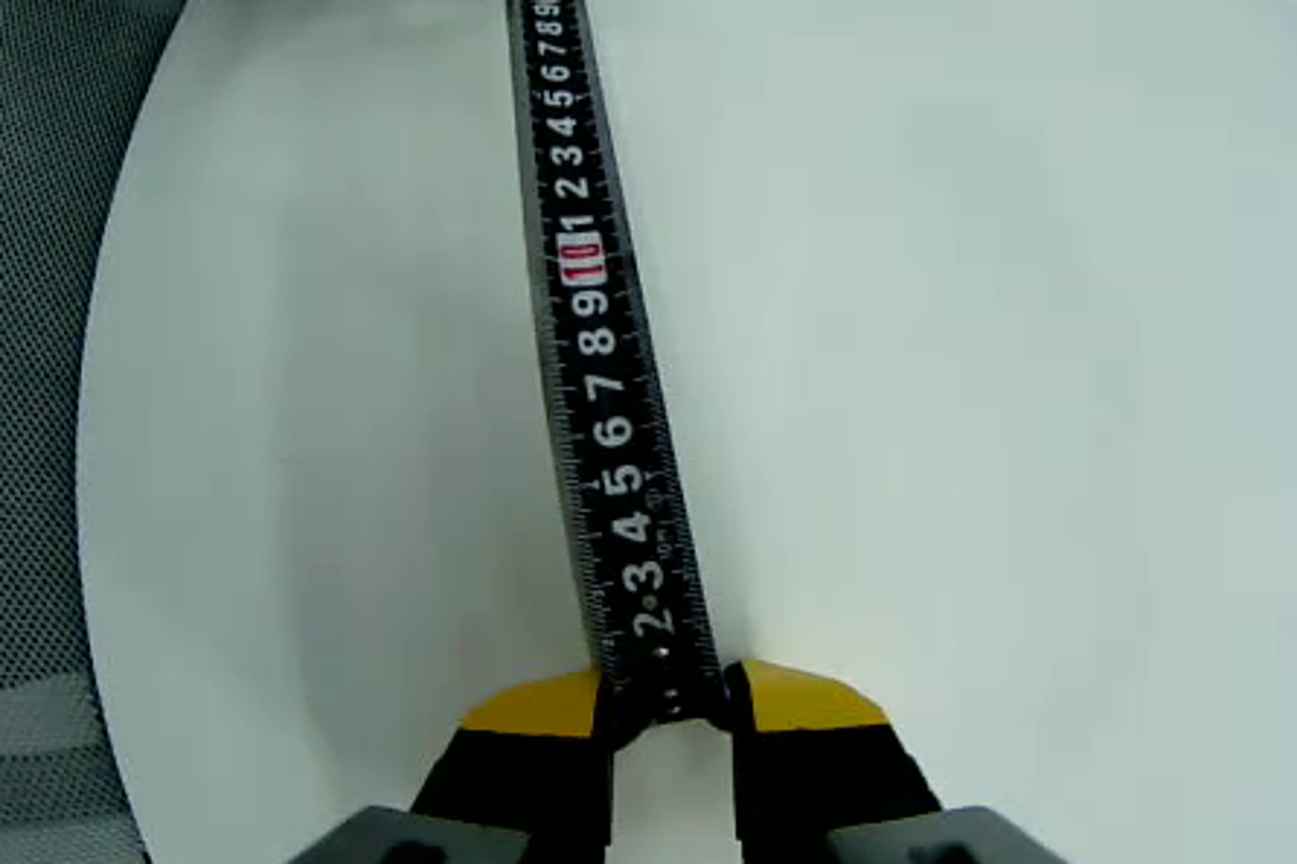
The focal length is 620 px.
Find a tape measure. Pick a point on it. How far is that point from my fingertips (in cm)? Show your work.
Where the fingertips would meet: at (696, 662), depth: about 12.5 cm
Tape measure: at (617, 466), depth: about 11.6 cm
Ahead = object depth - fingertip depth = 11.6 - 12.5 = -0.9 cm
Right of the fingertips: about -1.6 cm
Down from the fingertips: about -4.5 cm
Distance = sqrt(ahead^2 + right^2 + down^2) = sqrt((-0.9)^2 + (-1.6)^2 + (-4.5)^2) = 4.9 cm
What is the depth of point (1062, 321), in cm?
14.2
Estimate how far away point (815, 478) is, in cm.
13.6
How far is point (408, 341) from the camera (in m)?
0.147
